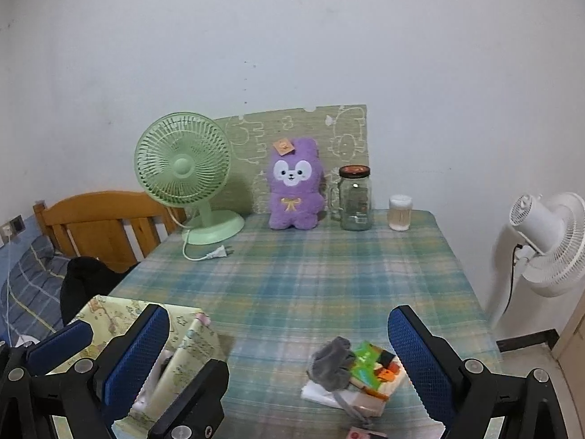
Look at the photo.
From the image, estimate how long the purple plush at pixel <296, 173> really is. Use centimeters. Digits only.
22.0
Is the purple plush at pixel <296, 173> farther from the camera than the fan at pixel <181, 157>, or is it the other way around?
purple plush
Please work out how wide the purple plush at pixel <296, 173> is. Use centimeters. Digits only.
12.1
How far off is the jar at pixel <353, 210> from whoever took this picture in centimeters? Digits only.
60.4
